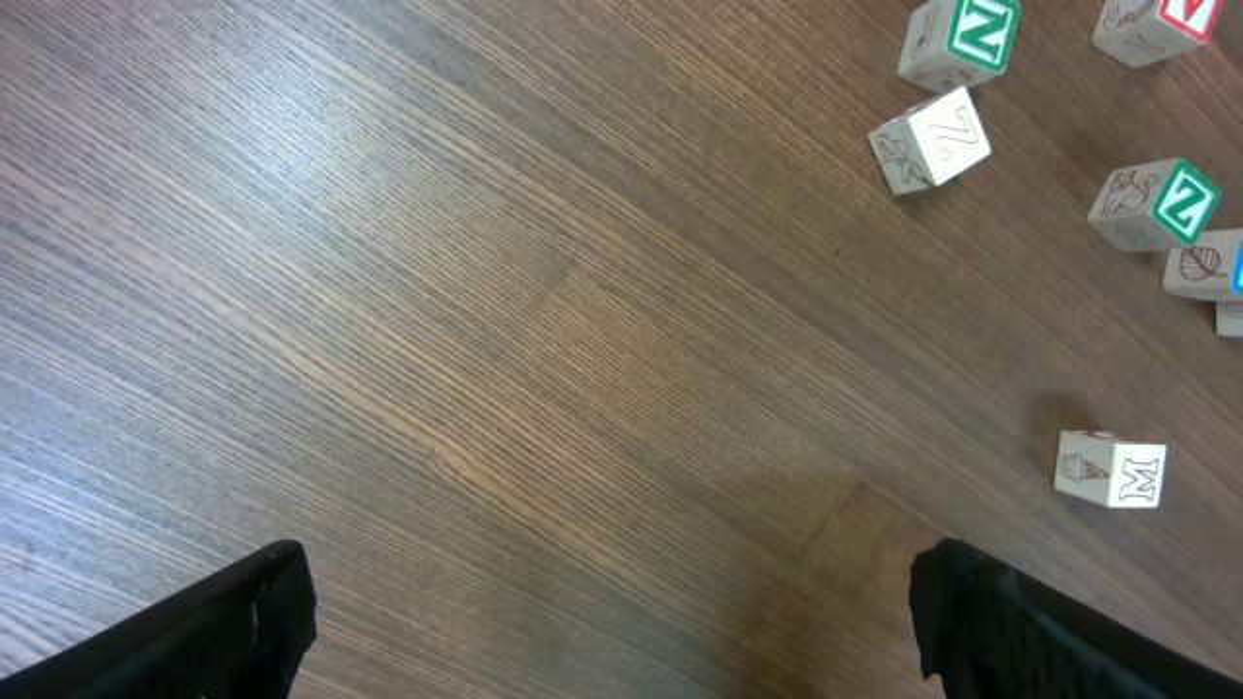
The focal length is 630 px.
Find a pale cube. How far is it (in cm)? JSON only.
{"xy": [1111, 466], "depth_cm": 28.4}
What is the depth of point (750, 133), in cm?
26.5
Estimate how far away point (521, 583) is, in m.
0.261
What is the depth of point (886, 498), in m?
0.294
